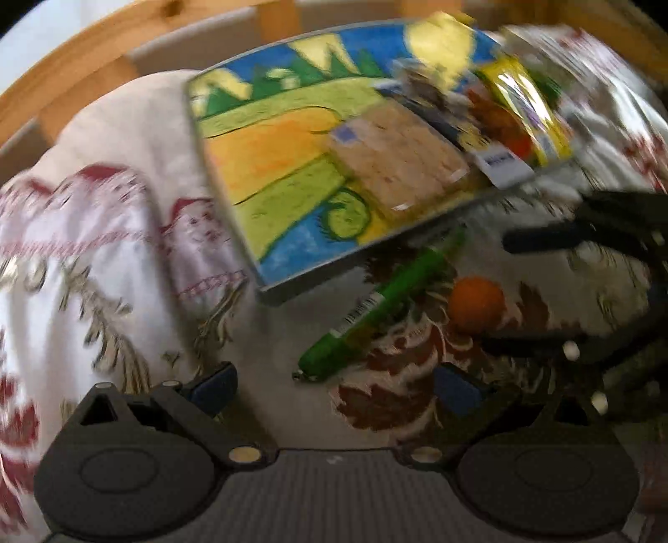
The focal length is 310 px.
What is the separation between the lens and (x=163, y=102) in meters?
0.222

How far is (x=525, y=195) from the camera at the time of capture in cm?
21.7

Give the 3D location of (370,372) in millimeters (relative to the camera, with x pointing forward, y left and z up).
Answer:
(161, -18, -44)

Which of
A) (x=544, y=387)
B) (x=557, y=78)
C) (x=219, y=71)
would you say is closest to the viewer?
(x=544, y=387)

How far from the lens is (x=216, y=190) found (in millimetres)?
196

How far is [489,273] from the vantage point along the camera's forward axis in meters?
0.188

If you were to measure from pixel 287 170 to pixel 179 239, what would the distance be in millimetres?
98

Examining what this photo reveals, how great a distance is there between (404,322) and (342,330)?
0.122ft

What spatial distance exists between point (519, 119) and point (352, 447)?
0.876ft

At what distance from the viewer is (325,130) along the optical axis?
0.241 m

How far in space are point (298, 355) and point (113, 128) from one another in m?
0.254

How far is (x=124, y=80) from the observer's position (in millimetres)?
203

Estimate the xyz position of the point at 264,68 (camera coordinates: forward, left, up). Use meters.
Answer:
(0.255, 0.074, 0.230)

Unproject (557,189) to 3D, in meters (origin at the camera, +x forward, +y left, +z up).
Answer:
(0.212, -0.196, 0.089)

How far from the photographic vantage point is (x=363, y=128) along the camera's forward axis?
0.699 feet

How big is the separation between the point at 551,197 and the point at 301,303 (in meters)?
0.226

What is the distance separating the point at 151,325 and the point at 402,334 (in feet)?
0.466

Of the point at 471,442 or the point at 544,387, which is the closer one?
the point at 471,442

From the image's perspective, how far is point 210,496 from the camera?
0.044m

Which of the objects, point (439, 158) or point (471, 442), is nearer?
point (471, 442)

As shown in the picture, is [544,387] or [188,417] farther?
[544,387]

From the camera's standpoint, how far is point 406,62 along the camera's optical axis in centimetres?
27.1

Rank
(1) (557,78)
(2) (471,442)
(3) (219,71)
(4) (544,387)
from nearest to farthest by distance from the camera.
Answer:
1. (2) (471,442)
2. (4) (544,387)
3. (1) (557,78)
4. (3) (219,71)
